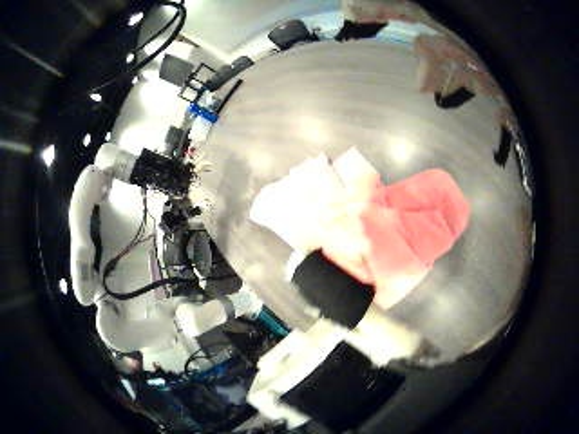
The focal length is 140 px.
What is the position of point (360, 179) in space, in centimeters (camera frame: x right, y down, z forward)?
(15.8, -6.9, 25.5)

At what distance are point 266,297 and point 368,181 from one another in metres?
0.429

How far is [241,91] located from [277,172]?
30.78 inches

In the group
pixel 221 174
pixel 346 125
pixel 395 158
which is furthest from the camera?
pixel 221 174

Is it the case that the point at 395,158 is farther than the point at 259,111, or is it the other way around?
the point at 259,111

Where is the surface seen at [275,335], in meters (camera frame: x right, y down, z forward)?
(-0.036, 0.512, 0.448)

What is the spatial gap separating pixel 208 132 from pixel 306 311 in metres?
1.193

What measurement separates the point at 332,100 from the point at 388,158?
0.845ft

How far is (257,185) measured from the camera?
462 millimetres

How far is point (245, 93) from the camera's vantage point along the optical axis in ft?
2.133

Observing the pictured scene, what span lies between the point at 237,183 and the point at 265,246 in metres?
0.284

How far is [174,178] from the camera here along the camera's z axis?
27.2 cm

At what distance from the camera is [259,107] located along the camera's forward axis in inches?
20.84

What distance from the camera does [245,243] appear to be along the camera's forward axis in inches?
18.44

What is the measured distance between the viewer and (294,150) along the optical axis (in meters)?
0.391

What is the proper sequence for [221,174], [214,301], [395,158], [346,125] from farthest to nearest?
[221,174]
[214,301]
[346,125]
[395,158]

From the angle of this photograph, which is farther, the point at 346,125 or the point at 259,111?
the point at 259,111

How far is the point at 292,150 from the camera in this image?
395 millimetres

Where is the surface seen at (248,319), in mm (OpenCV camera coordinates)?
(-165, 492, 521)

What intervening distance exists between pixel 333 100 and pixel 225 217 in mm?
595

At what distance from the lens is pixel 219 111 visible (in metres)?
0.819

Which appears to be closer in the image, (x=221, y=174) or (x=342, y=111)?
(x=342, y=111)

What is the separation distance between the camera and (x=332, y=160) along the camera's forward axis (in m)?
0.321
